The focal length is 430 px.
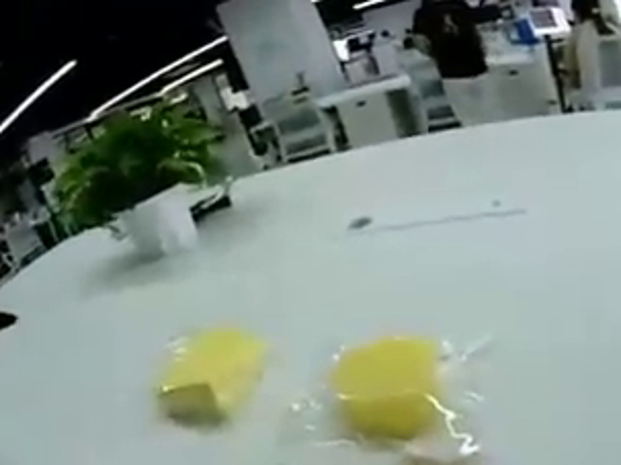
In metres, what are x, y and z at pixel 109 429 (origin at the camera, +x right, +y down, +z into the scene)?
(-0.207, 0.200, 0.379)

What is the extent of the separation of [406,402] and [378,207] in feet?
1.593

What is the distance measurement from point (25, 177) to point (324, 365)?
20.589 ft

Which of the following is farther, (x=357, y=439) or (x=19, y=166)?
(x=19, y=166)

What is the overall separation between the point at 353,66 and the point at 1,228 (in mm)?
5238

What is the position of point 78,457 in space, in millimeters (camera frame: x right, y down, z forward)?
(-231, 221, 345)

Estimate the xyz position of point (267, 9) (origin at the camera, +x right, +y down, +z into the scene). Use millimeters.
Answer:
(-448, -2914, 5055)

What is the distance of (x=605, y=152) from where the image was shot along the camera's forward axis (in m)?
0.645

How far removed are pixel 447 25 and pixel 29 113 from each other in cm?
551.3

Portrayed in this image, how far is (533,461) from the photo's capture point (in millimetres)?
215

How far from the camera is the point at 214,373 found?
0.350 meters

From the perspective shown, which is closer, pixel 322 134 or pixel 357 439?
pixel 357 439

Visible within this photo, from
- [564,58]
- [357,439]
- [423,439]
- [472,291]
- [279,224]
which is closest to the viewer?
[423,439]

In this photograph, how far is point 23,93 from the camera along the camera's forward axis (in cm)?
465.6

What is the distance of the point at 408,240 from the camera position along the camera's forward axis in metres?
0.568

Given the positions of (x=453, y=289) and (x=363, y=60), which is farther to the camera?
(x=363, y=60)

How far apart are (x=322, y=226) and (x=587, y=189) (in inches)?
17.01

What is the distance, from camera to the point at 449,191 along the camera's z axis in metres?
0.684

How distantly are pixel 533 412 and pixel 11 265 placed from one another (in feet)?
19.964

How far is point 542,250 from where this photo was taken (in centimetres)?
43.4

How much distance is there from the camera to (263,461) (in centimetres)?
28.8

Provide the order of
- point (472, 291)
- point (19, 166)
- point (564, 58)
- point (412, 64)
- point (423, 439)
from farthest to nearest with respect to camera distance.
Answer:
point (19, 166) → point (412, 64) → point (564, 58) → point (472, 291) → point (423, 439)

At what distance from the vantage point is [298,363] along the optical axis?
0.394 meters
